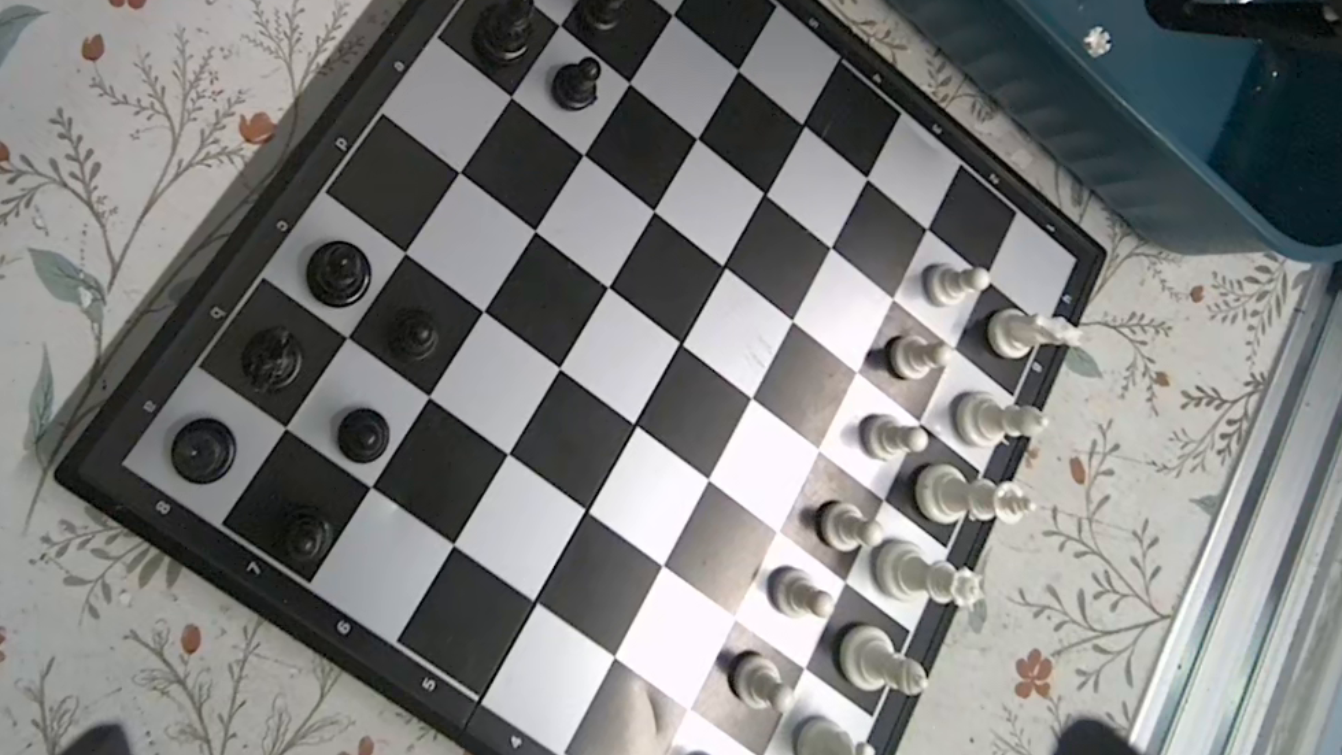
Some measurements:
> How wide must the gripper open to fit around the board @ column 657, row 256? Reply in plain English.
28.2 cm wide.
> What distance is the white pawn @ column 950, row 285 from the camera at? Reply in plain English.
That's 35.3 cm.
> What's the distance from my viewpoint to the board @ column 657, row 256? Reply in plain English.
It's 32.9 cm away.
